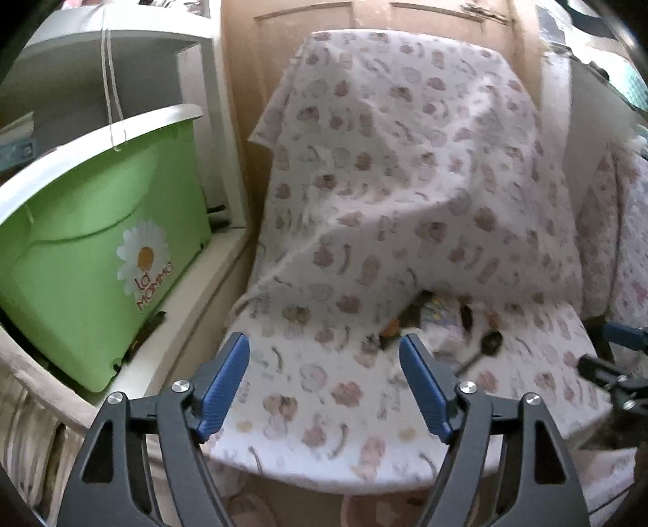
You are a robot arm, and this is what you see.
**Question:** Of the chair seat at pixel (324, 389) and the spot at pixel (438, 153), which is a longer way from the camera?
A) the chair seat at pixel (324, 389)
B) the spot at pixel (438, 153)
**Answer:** B)

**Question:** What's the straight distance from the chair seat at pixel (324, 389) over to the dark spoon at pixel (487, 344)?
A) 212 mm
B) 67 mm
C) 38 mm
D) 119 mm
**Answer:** A)

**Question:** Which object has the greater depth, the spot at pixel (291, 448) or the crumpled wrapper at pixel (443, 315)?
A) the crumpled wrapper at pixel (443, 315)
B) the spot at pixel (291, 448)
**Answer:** A)

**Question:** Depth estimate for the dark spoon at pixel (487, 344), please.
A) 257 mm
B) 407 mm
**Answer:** A)

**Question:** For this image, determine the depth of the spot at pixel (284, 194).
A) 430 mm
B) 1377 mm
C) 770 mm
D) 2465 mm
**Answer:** A)

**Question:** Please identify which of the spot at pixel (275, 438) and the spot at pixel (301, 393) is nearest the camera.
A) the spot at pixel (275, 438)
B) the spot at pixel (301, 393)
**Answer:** A)

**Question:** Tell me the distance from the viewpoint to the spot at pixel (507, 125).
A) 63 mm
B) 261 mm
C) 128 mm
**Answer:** B)

